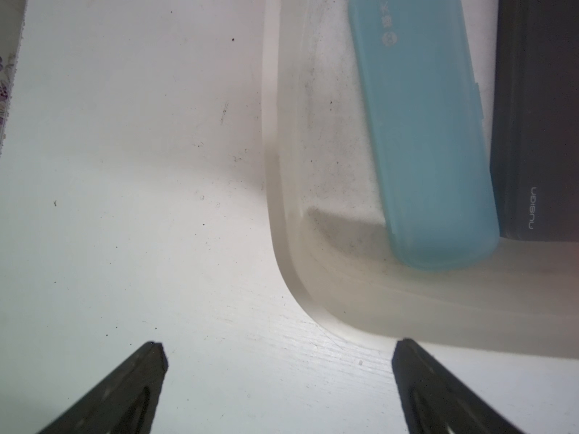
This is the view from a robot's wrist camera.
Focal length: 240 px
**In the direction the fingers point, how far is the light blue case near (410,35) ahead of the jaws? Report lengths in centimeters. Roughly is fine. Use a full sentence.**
In the pointing direction, the distance still to close between the jaws and the light blue case near (410,35) is 15 cm.

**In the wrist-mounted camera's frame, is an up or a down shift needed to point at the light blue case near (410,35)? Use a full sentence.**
To aim directly at the light blue case near (410,35), the end effector must shift, in its own camera frame, up.

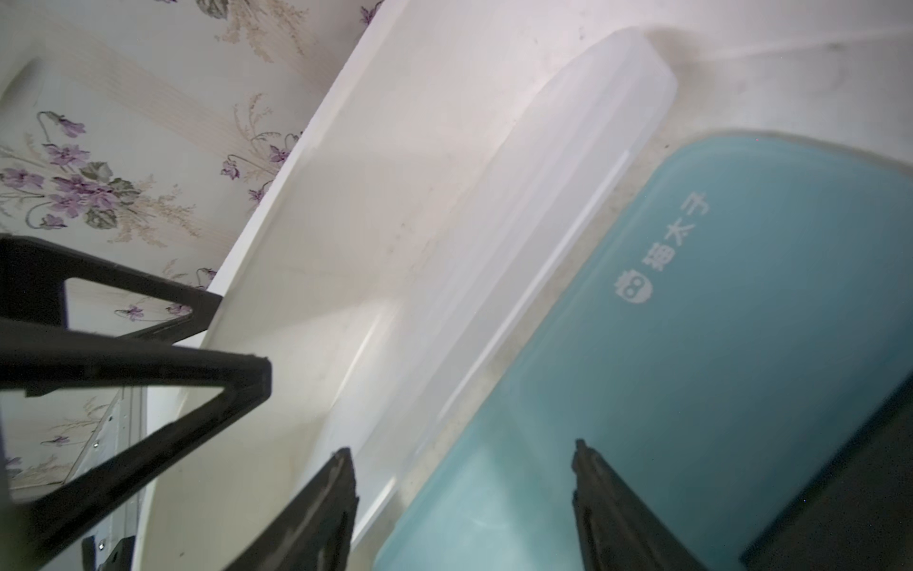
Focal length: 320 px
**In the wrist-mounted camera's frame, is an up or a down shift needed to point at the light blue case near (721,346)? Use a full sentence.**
To aim directly at the light blue case near (721,346), the end effector must shift, in its own camera frame, up.

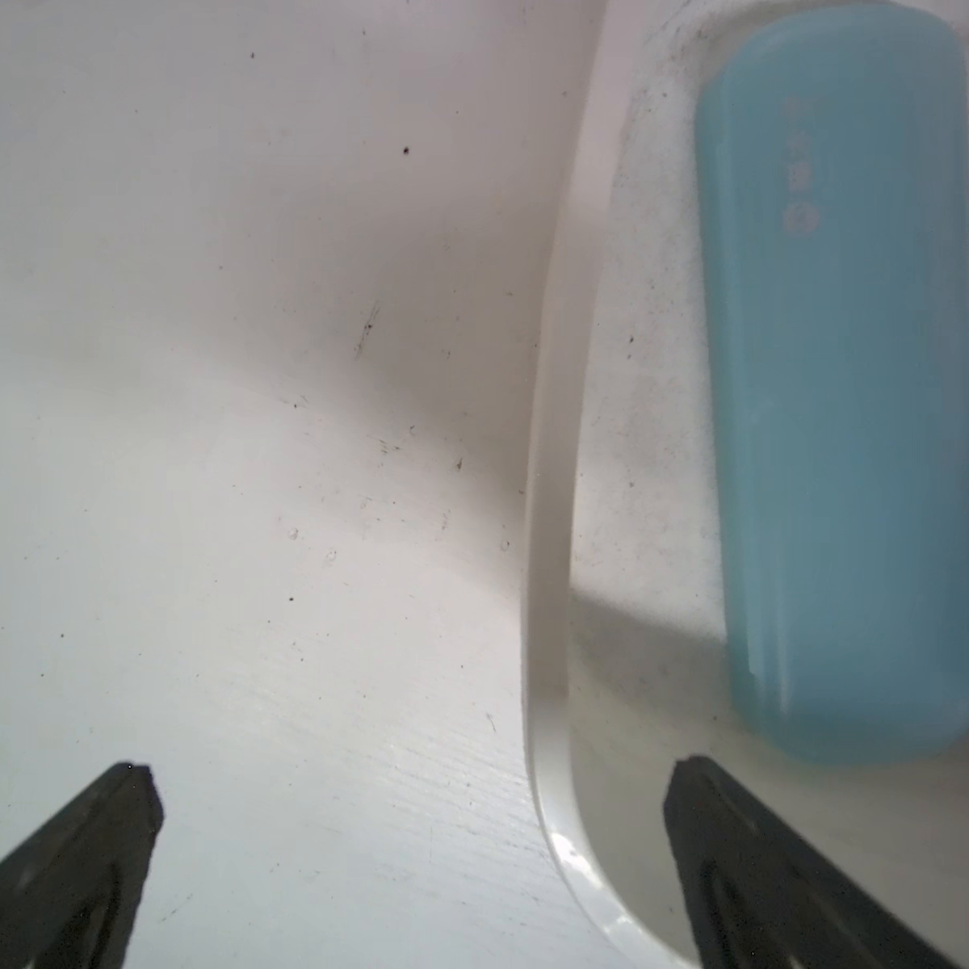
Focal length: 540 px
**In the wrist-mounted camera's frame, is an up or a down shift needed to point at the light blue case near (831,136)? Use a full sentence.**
To aim directly at the light blue case near (831,136), the end effector must shift, in its own camera frame, up.

